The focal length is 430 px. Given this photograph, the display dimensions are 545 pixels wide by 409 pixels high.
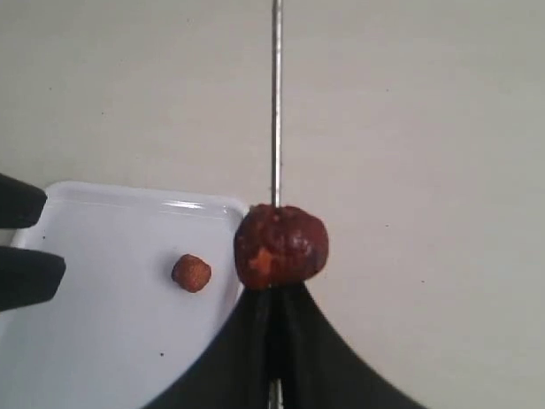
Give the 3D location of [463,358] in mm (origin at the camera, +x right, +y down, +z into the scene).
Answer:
(106, 85, 248)

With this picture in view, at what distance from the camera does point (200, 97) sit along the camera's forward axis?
357 millimetres

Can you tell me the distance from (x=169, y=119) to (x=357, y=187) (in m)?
0.165

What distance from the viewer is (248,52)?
364mm

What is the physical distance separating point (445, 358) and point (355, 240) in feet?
0.275

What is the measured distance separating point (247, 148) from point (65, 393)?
0.205 meters

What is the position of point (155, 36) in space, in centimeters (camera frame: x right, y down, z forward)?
(-10.7, -15.3, 39.5)

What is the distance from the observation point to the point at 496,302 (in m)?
0.254

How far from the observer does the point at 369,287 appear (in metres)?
0.273

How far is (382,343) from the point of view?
260 millimetres

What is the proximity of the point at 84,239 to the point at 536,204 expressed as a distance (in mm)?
308

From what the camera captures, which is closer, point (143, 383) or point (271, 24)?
point (143, 383)

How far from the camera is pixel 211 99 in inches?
13.94

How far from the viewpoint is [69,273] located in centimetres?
32.1

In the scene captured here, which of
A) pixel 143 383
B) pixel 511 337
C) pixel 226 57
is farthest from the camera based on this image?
pixel 226 57

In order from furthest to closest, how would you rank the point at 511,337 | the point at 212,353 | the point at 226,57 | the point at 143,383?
the point at 226,57 > the point at 143,383 > the point at 511,337 > the point at 212,353

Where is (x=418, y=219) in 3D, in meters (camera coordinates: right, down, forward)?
(0.093, 0.009, 0.281)

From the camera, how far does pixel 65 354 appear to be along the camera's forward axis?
0.299 m

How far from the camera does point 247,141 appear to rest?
0.331m

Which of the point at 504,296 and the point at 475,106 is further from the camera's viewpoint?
the point at 475,106

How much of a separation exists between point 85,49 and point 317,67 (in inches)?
8.86

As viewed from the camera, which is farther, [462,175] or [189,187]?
[189,187]

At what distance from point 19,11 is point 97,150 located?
0.710ft
